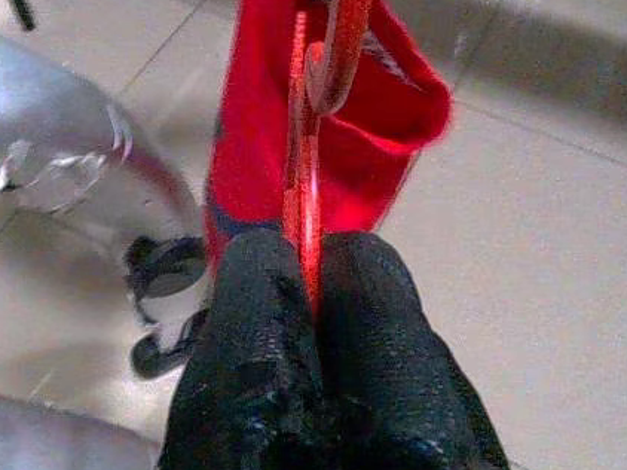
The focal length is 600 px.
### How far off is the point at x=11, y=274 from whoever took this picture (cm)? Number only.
92.6

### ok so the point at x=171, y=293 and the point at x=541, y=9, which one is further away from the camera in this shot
point at x=541, y=9

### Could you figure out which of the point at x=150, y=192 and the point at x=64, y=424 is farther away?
point at x=150, y=192

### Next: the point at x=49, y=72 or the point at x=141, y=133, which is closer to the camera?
point at x=49, y=72

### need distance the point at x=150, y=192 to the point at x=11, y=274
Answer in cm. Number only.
56.0

